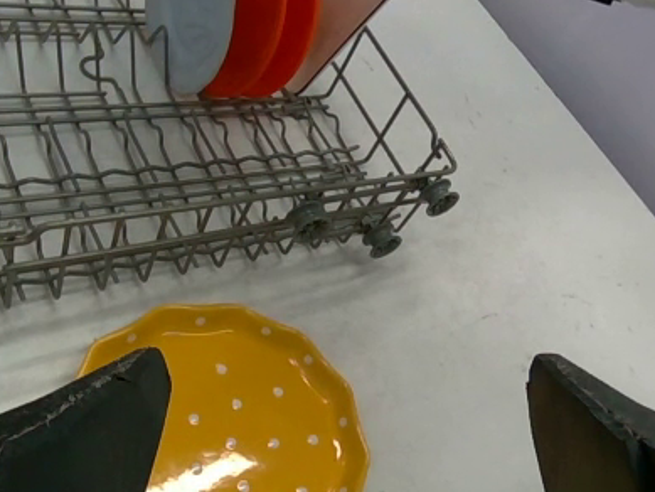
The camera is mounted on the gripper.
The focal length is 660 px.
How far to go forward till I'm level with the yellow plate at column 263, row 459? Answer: Approximately 106 mm.
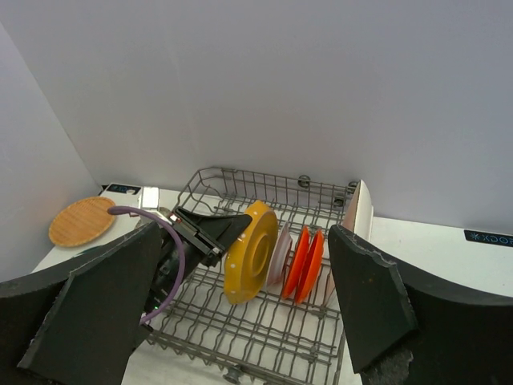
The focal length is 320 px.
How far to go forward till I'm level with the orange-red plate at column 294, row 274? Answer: Approximately 159 mm.
